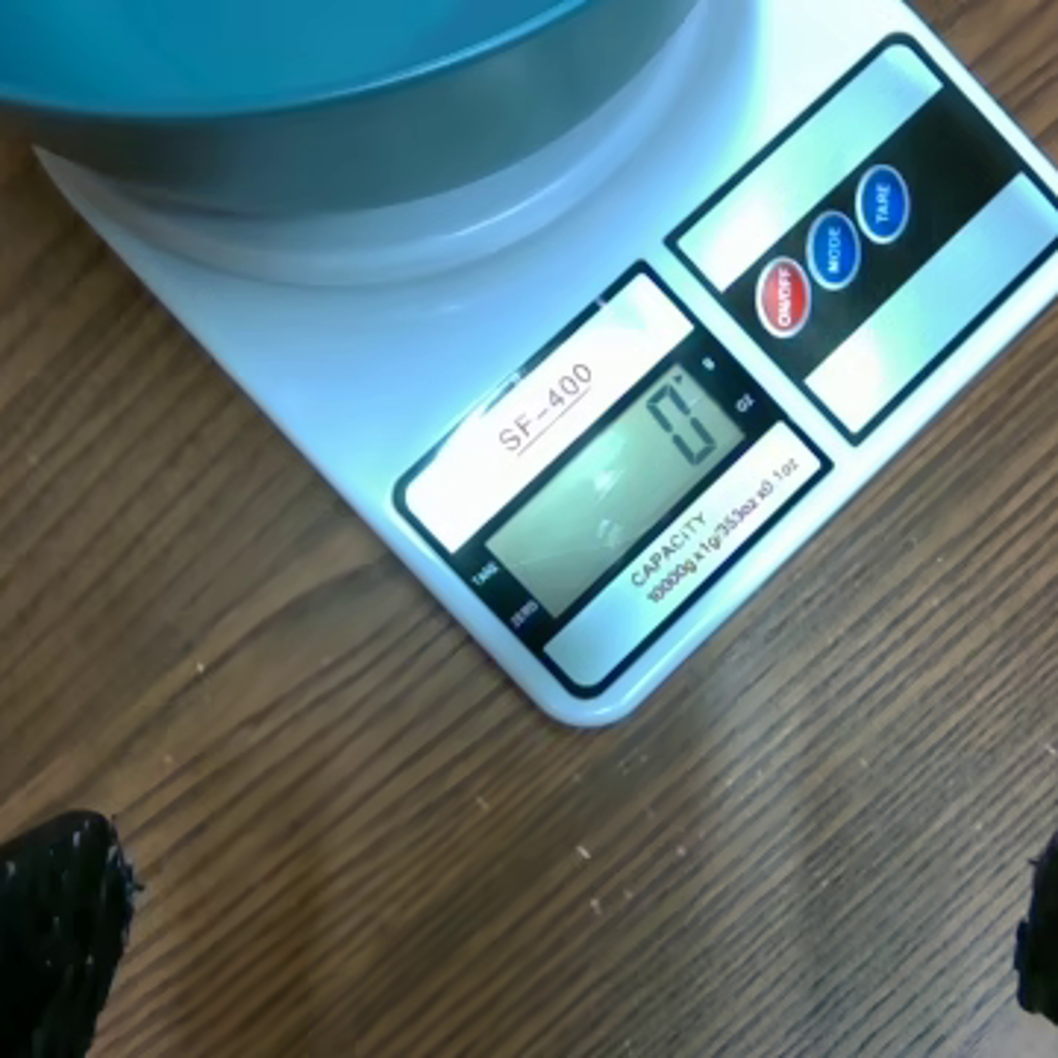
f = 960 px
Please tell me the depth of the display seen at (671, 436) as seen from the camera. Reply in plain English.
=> About 7 in from the camera.
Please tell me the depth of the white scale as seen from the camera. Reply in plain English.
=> About 7 in from the camera.
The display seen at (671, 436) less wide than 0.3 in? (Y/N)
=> N
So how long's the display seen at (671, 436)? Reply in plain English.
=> About 2 in.
